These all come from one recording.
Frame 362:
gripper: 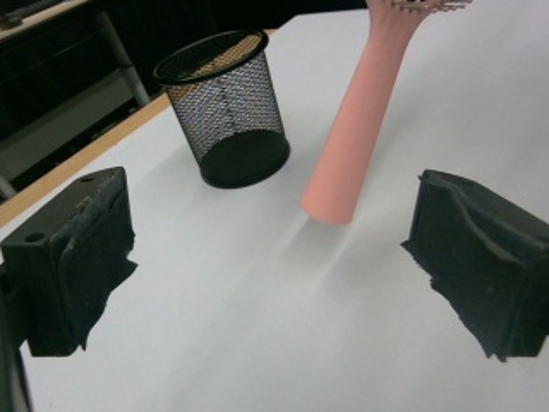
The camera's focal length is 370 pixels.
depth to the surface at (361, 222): 25.2 cm.
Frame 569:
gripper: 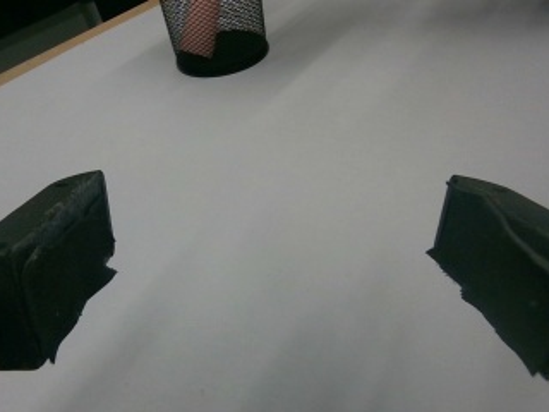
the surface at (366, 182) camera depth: 20.1 cm.
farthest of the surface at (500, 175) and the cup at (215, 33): The cup at (215, 33).
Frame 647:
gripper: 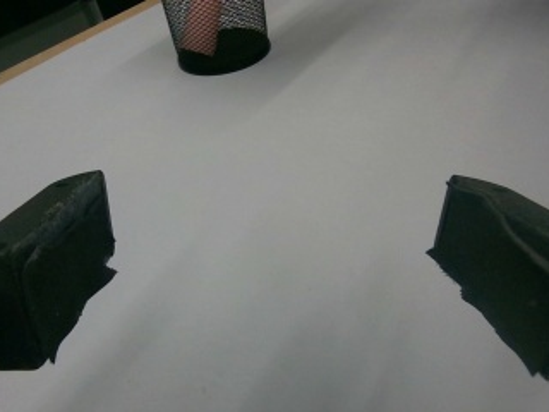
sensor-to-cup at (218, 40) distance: 31.9 cm.
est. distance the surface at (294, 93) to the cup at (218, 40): 9.9 cm.
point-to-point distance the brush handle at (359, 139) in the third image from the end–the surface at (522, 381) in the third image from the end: 12.9 cm.
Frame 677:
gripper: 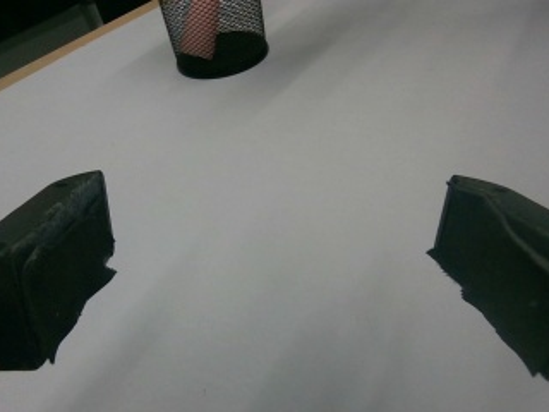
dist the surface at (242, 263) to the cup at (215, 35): 21.1 cm.
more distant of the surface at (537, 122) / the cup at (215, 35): The cup at (215, 35).
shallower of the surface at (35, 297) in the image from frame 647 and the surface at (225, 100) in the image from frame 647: The surface at (35, 297) in the image from frame 647.
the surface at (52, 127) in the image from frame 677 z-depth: 28.7 cm.
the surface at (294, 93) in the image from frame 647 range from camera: 27.3 cm.
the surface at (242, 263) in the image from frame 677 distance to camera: 17.3 cm.
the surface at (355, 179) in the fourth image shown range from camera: 20.5 cm.
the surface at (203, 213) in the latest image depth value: 19.9 cm.
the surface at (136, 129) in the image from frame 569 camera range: 26.4 cm.
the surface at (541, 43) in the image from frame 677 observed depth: 28.7 cm.
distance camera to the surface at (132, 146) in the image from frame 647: 24.8 cm.
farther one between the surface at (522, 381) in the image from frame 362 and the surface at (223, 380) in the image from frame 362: The surface at (223, 380) in the image from frame 362.
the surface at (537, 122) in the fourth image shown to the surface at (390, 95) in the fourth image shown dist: 8.5 cm.
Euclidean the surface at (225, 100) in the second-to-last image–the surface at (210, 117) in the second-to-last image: 2.4 cm.
